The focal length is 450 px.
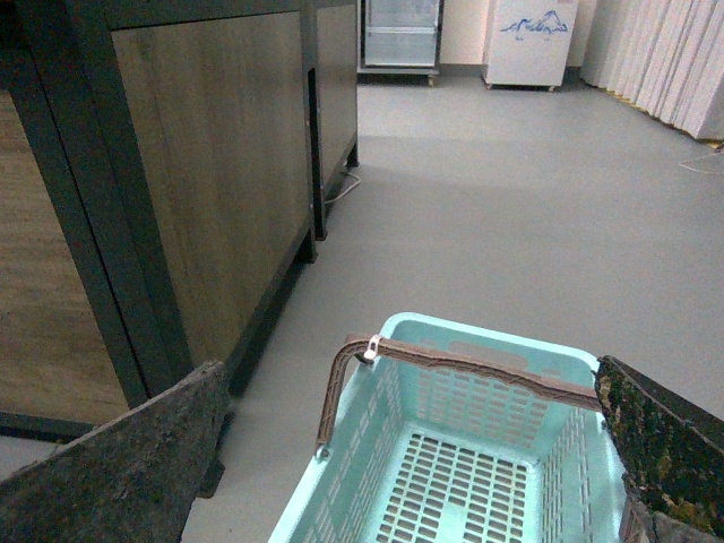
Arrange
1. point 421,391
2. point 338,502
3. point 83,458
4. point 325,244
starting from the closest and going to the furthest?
point 83,458 < point 338,502 < point 421,391 < point 325,244

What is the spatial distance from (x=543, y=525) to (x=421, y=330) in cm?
28.1

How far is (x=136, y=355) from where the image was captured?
49.0cm

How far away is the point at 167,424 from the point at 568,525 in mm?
528

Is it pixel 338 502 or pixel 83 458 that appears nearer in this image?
pixel 83 458

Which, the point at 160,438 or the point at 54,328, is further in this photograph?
the point at 54,328

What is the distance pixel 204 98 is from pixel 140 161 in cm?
15.7

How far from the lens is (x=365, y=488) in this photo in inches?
21.72

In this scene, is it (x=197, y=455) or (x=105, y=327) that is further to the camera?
(x=105, y=327)

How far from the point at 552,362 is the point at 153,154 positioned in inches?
20.60

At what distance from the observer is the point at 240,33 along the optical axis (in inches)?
24.10

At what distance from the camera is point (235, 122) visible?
0.620 meters

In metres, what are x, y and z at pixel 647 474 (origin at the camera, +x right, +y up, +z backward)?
(0.053, -0.037, -0.083)

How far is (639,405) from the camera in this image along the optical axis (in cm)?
8.6

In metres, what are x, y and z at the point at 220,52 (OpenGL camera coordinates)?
(-0.175, 0.278, -0.553)

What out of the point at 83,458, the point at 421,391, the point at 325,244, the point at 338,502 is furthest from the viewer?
the point at 325,244

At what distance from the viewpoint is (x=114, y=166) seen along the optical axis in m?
0.374

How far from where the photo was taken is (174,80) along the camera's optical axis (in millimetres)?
455

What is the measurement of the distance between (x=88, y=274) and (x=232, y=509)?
342 mm

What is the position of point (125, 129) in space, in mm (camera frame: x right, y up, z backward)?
(-201, 126, -381)

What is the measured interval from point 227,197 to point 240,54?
19.9 centimetres

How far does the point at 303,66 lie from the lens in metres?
0.932

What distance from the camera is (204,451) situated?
0.293 feet
